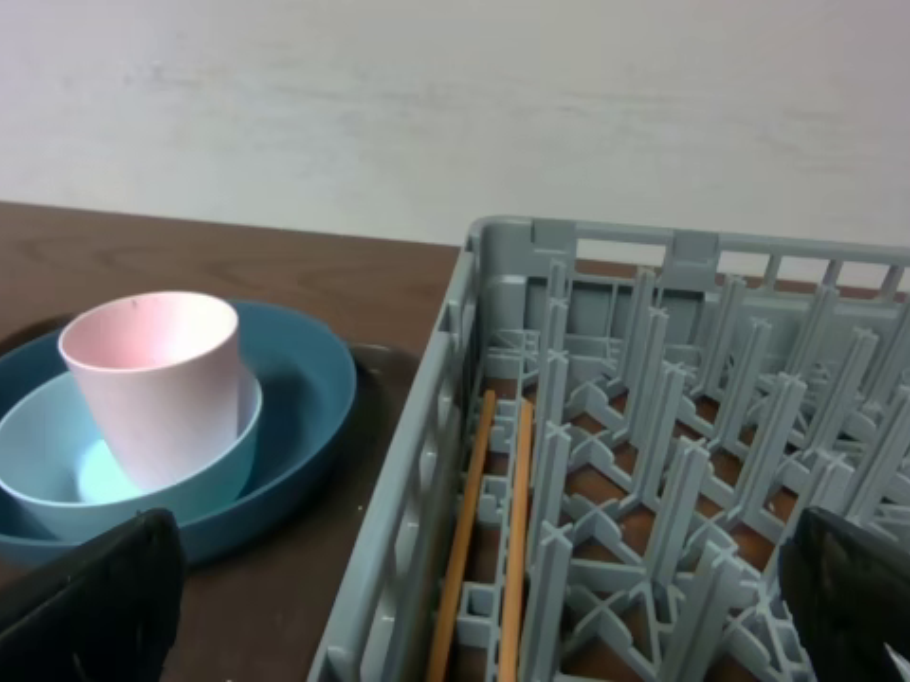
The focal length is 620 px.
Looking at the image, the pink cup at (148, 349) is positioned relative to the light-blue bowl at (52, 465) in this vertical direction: up.
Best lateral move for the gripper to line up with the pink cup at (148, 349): left.
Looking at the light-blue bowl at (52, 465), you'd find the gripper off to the right in this shot.
